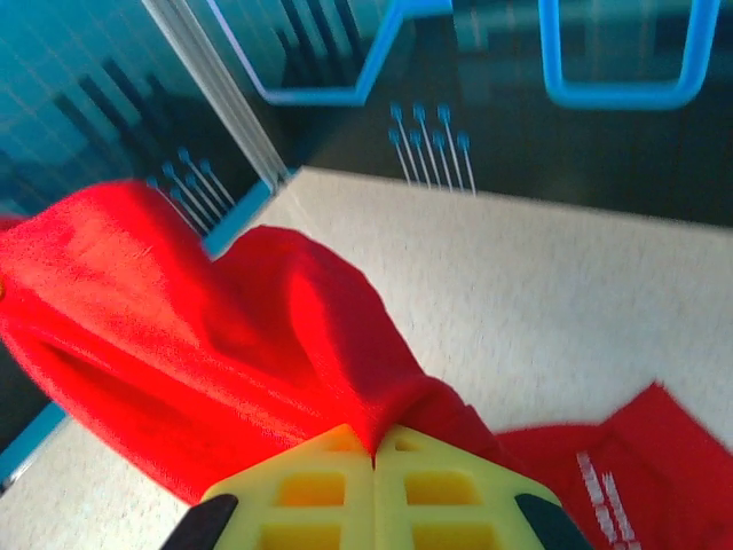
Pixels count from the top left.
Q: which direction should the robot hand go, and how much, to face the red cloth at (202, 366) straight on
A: 4.1 cm to the left / 0.6 cm up
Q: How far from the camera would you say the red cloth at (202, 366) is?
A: 10.7 cm
